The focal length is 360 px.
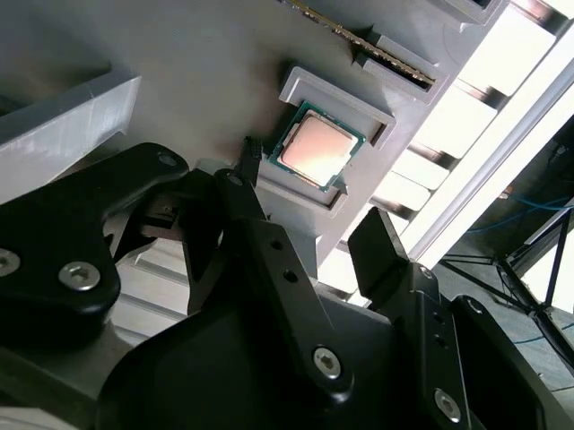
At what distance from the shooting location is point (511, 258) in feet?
3.702

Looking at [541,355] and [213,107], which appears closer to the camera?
[213,107]

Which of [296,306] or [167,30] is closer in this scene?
[296,306]

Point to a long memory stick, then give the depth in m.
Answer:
[359,40], 0.146 m

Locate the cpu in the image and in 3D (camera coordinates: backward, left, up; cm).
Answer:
(313, 148), at (-18.2, -1.4, 3.3)

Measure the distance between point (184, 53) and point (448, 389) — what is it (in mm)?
173

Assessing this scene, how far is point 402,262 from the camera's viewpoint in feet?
0.410

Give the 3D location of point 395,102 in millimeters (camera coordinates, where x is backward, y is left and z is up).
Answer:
(-182, -56, 56)

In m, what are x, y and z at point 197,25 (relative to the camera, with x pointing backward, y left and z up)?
(-0.166, 0.042, 0.088)

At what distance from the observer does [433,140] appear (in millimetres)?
199

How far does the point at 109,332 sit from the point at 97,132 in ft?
0.408

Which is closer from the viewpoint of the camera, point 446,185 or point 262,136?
point 262,136

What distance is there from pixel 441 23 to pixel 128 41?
5.85 inches

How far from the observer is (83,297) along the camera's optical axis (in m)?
0.062

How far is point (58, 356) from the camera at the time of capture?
60 millimetres

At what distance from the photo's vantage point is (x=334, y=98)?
6.80 inches

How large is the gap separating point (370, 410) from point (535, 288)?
1391 millimetres

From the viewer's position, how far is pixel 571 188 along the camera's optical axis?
3.705 ft

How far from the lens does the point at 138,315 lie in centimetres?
28.4
